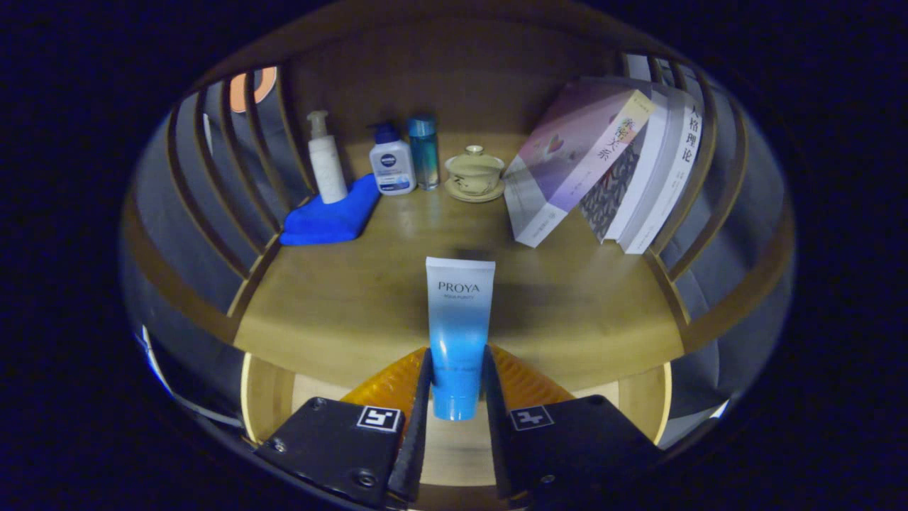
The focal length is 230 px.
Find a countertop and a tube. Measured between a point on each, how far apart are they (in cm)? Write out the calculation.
Countertop: at (340, 305), depth ≈ 20.5 cm
Tube: at (460, 323), depth ≈ 12.9 cm
Difference across the image ≈ 12.1 cm
Depth difference = 20.5 - 12.9 = 7.6 cm
Straight-line distance = √(difference across the image² + depth difference²) = √(12.1² + 7.6²) = 14.3 cm
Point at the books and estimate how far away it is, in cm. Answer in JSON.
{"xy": [604, 163], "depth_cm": 15.6}
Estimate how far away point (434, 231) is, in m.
0.28
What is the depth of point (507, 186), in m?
0.31
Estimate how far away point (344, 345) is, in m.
0.17
